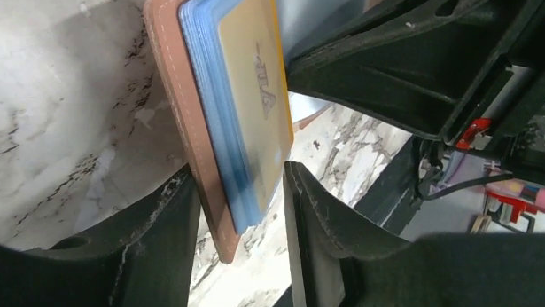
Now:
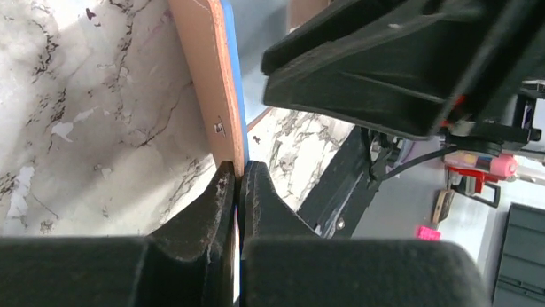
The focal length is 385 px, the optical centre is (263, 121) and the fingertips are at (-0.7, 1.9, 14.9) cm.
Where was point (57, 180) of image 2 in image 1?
[133, 166]
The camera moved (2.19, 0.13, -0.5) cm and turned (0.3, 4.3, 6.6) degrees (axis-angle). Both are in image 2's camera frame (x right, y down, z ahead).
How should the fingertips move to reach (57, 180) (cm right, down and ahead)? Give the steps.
Match in image 1: (133, 166)
Lens distortion: small
Without the rotation = (133, 166) rotated by (-0.3, -4.3, -6.6) degrees = (106, 186)
Disparity in x = 106 − 57 = 49 px
Pixels from centre = 106 − 263 = -157 px
Depth = (focal length × move right − pixels from centre × move ahead) / disparity = (385 × 2.19 − (-157) × (-0.5)) / 49 = (843.15 − 78.5) / 49 = 764.65 / 49 = 15.6 cm
Right of the camera = (x − centre x) × depth / focal length = (57 − 263) × 15.6 / 385 = -8.3 cm
Down from the camera = (y − centre y) × depth / focal length = (180 − 121) × 15.6 / 385 = 2.4 cm
Offset = (right, down, depth) − fingertips = (-8.3, 2.4, 15.6) − (-0.7, 1.9, 14.9) = (-7.6, 0.5, 0.7) cm
Between the fingers? no
